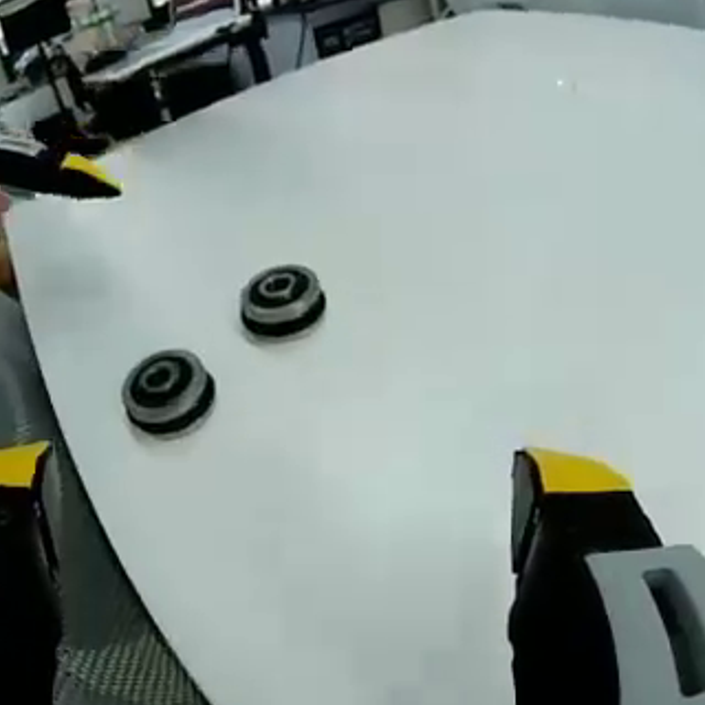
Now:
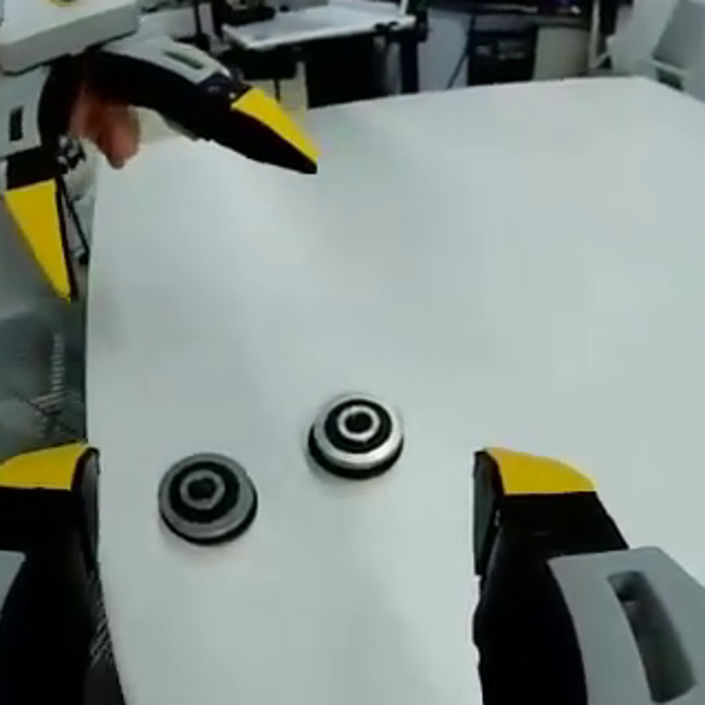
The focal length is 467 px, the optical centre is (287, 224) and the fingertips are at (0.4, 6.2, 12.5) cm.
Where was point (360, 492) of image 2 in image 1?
[295, 346]
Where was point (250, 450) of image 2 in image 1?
[192, 342]
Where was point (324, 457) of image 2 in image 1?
[255, 323]
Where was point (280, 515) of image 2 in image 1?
[232, 386]
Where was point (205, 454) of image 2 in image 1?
[158, 354]
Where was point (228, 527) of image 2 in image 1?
[189, 403]
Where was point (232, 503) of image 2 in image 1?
[188, 380]
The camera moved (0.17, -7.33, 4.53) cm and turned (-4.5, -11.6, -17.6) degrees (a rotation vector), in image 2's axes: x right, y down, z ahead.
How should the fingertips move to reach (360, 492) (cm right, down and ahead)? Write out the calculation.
Same point in image 1: (295, 346)
Lens distortion: too large to triangulate
Depth by eye ≈ 18.6 cm
Right of the camera ≈ 3.3 cm
Down from the camera ≈ 12.2 cm
From the fingertips = (right, down, depth) − fingertips = (3.3, 12.2, 18.6) − (0.4, 6.2, 12.5) = (2.9, 6.0, 6.1) cm
Between the fingers? no
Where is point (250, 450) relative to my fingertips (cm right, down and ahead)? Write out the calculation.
Same point in image 1: (192, 342)
Lens distortion: too large to triangulate
Depth by eye ≈ 21.2 cm
Right of the camera ≈ -1.9 cm
Down from the camera ≈ 11.2 cm
From the fingertips = (right, down, depth) − fingertips = (-1.9, 11.2, 21.2) − (0.4, 6.2, 12.5) = (-2.3, 5.0, 8.7) cm
Between the fingers? no
